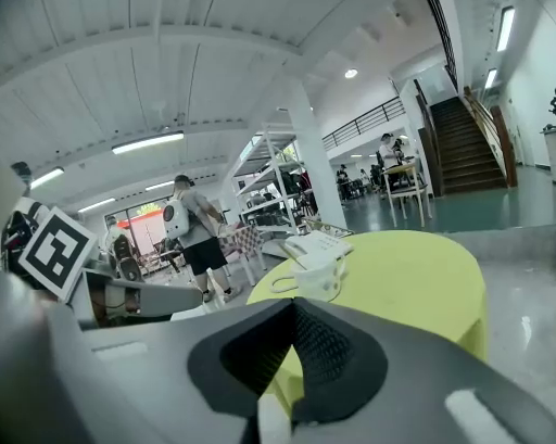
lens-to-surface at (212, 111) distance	2.4 m
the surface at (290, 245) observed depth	0.6 m
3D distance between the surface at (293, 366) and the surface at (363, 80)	7.3 m
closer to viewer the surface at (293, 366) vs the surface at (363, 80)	The surface at (293, 366)
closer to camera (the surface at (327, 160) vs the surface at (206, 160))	The surface at (327, 160)
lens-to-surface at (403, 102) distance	2.0 m
